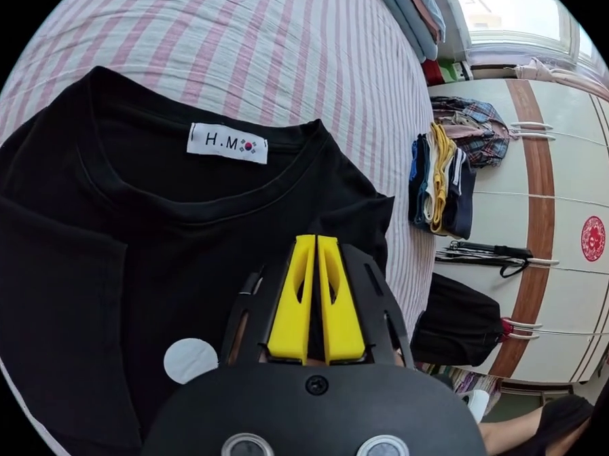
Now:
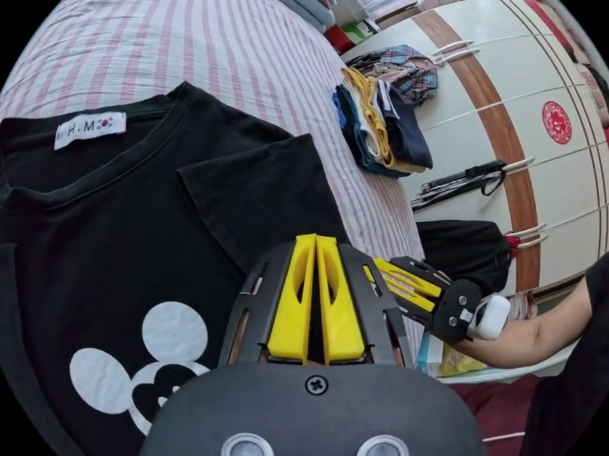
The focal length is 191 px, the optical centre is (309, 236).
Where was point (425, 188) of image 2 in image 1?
[453, 245]
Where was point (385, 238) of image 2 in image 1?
[403, 288]
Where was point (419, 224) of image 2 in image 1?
[434, 276]
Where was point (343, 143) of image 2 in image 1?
[406, 196]
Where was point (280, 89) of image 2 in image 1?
[379, 137]
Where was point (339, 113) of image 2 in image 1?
[413, 164]
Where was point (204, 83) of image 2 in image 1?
[329, 119]
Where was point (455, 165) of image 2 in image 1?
[488, 237]
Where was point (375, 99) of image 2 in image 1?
[448, 166]
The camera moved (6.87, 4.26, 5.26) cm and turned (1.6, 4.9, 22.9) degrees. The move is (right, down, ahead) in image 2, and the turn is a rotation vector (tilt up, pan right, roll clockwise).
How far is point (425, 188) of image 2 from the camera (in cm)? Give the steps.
Match in image 1: (453, 245)
Lens distortion: too large to triangulate
Depth ≈ 107.0 cm
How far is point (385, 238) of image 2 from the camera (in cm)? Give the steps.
Match in image 1: (403, 288)
Lens distortion: too large to triangulate
Depth ≈ 40.2 cm
